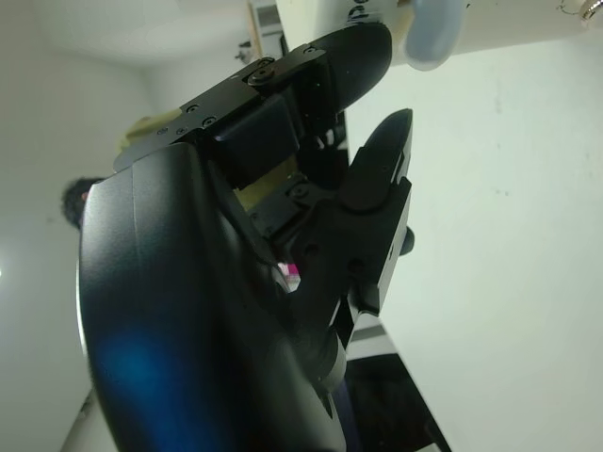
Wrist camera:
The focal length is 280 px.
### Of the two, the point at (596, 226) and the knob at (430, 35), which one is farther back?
The point at (596, 226)

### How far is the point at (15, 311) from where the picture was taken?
86.3 in

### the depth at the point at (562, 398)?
8.9 in

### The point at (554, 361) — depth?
9.0 in

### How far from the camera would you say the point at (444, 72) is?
10.8 in

